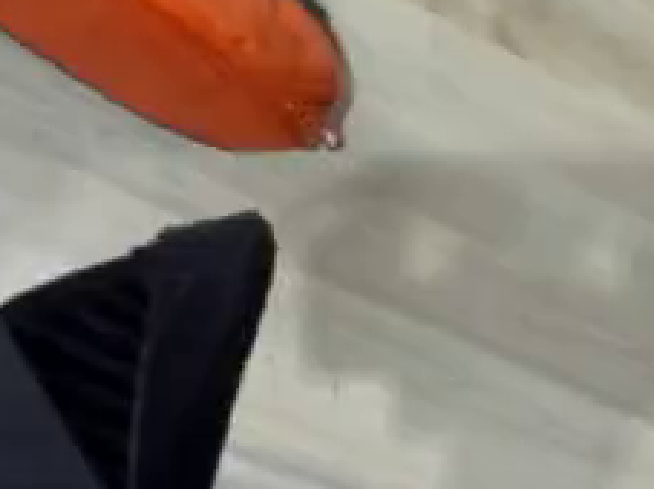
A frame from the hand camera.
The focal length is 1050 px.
What depth would a depth sensor at the camera report for the point at (528, 142)? A rough figure will do.
about 50 centimeters
Give me the depth of the point at (413, 487). A rough figure will do.
about 51 centimeters
Let me know the depth of the point at (407, 372). A rough figure will do.
about 51 centimeters
I want to know how far the point at (528, 142) is from the point at (586, 30). A rough figure will do.
about 6 centimeters
What is the distance between the camera and the point at (540, 58)? A rough figure will do.
about 50 centimeters
Please tell me the depth of the point at (70, 113) as seen from the camera. A rough figure will do.
about 50 centimeters
Let me know the depth of the point at (586, 30). A rough figure will do.
about 50 centimeters
Need depth of the point at (520, 453) from the camera. A rough figure will do.
about 51 centimeters
